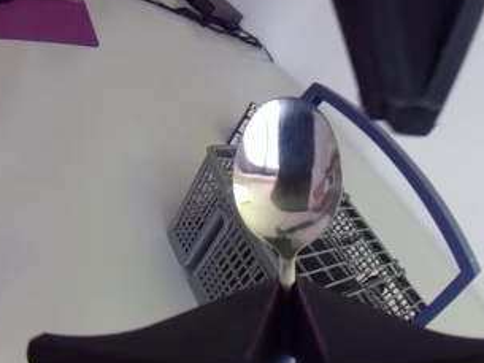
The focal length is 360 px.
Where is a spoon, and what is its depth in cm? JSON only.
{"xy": [280, 214], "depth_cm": 10.7}
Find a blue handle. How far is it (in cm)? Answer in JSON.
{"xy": [456, 243], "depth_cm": 22.7}
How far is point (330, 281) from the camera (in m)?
0.270
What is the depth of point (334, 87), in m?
0.895
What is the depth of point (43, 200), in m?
0.297
